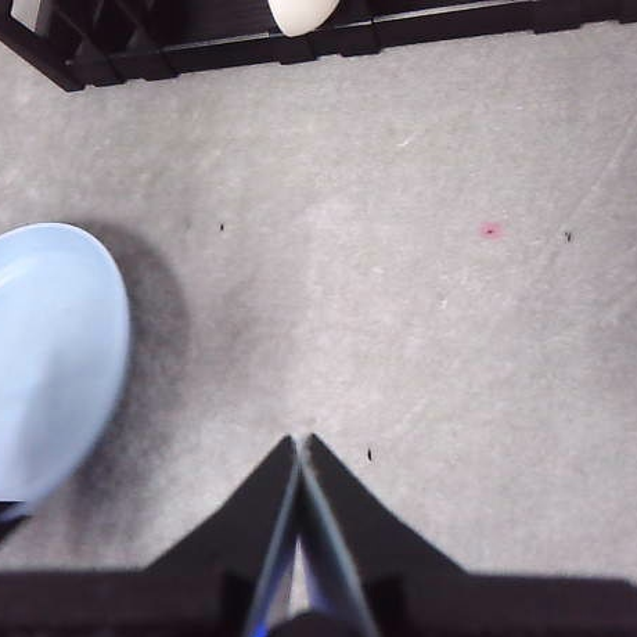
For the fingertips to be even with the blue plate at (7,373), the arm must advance 272 mm.
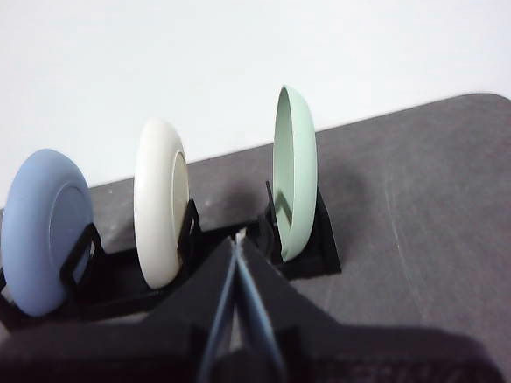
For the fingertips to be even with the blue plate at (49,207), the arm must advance 272 mm.
